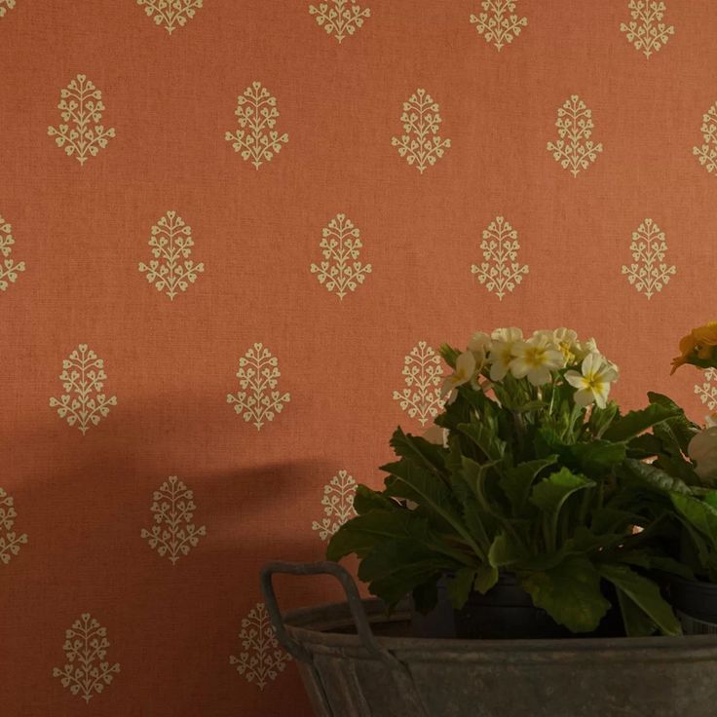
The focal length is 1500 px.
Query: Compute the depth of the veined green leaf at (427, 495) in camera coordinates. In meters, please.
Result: It's 0.910m away.
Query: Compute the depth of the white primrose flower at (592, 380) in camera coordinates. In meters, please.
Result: It's 0.920m away.
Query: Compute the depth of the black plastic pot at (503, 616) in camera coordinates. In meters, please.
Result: It's 0.893m away.
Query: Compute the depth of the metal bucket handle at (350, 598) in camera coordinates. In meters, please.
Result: It's 0.846m away.
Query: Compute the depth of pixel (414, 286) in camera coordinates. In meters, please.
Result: It's 1.118m away.
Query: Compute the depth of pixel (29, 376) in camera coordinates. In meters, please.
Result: It's 1.041m away.
